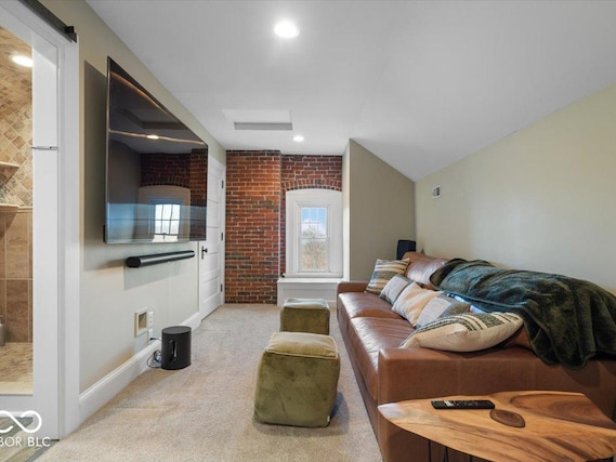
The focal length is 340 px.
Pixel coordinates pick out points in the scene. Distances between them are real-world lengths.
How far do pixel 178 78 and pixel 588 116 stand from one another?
9.77 ft

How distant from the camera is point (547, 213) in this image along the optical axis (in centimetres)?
211

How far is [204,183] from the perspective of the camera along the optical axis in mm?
3650

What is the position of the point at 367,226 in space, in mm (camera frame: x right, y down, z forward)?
(805, -59, 4522)

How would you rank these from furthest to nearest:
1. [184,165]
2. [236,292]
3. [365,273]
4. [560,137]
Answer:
[236,292] → [365,273] → [184,165] → [560,137]

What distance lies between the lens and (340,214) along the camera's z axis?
5.60 metres

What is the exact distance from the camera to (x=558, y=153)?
2.04m

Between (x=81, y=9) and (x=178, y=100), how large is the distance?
1.45 metres

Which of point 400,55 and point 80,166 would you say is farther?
point 400,55

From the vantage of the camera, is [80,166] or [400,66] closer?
[80,166]

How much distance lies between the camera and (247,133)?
4.47 meters

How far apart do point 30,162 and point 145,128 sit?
1.43m

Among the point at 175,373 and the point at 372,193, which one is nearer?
the point at 175,373

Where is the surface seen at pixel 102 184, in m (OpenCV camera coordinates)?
(-1.32, -0.30, 2.17)

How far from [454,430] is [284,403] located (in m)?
1.08

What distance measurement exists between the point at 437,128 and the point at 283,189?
2943mm

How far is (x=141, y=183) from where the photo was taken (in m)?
2.40

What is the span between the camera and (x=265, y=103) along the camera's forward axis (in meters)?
3.40

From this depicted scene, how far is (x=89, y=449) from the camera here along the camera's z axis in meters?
1.71

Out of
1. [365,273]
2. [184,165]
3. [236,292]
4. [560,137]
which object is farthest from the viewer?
[236,292]

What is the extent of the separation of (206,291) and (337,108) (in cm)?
286

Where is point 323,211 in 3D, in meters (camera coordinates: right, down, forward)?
(0.26, -0.33, 5.63)

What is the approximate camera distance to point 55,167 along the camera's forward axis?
1783 millimetres
